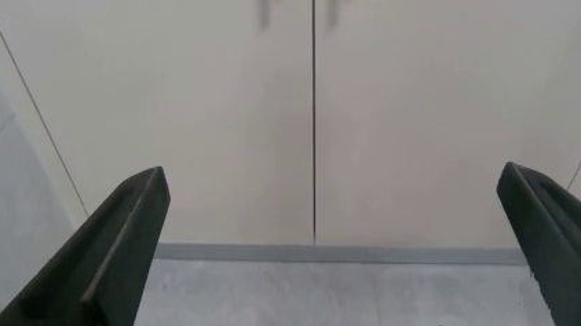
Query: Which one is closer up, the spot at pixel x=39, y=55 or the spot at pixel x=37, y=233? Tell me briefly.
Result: It's the spot at pixel x=39, y=55.
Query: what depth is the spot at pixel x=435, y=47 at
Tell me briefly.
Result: Somewhere near 60.8 cm.
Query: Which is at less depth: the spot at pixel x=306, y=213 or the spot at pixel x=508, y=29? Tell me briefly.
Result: Closer: the spot at pixel x=508, y=29
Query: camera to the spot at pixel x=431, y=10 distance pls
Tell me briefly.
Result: Depth: 57.7 cm.
